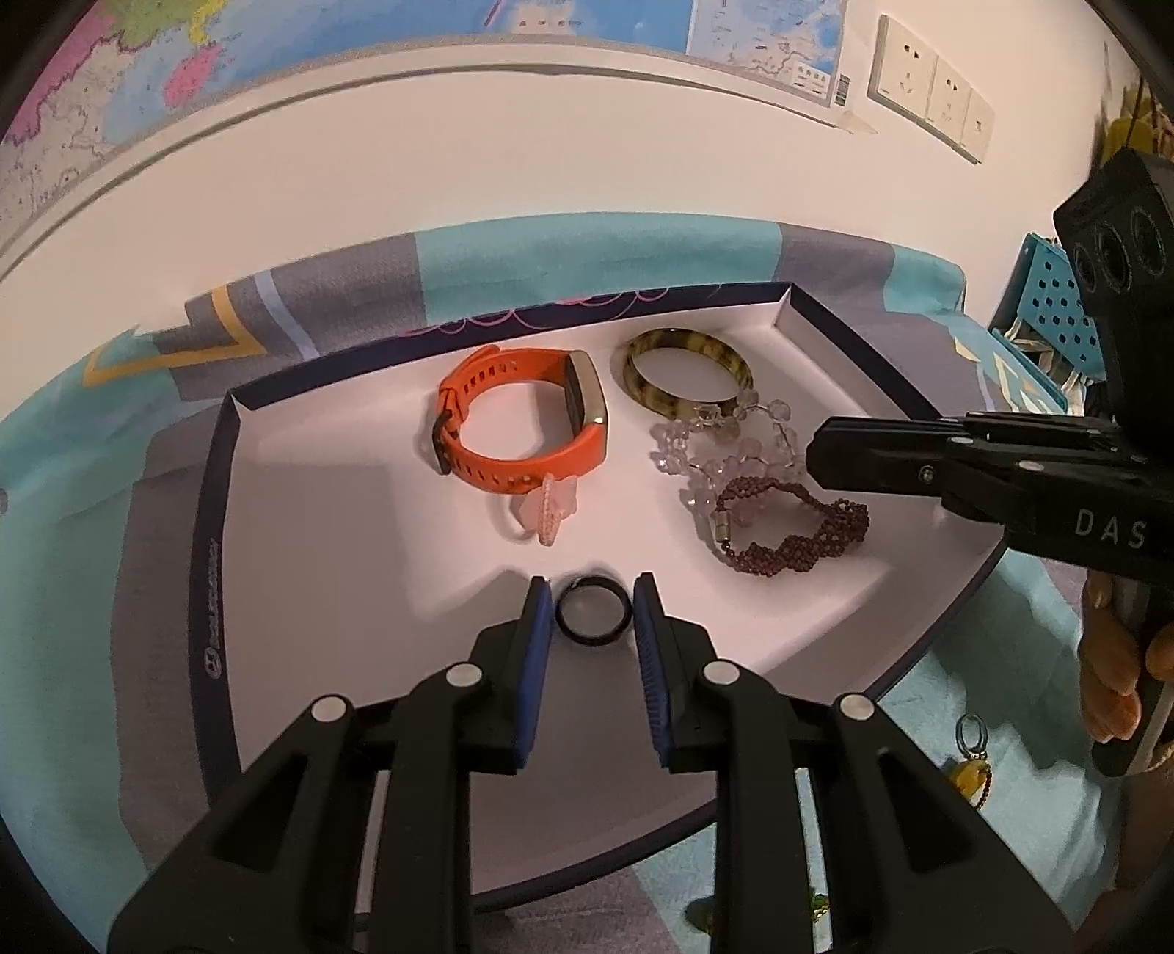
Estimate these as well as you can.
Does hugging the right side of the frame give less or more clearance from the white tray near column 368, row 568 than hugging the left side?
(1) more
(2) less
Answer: (1) more
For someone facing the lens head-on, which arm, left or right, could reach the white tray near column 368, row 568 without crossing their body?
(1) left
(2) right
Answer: (2) right
